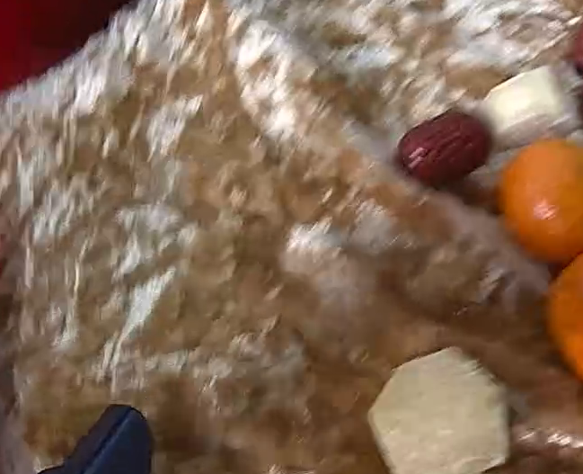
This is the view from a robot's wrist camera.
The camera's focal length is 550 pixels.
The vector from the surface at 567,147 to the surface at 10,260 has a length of 0.168 m.
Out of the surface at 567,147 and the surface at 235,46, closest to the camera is the surface at 567,147.
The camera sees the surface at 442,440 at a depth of 0.104 m.
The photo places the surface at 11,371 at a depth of 0.144 m.
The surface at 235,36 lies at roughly 0.173 m from the camera.
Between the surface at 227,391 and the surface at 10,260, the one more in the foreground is the surface at 227,391.
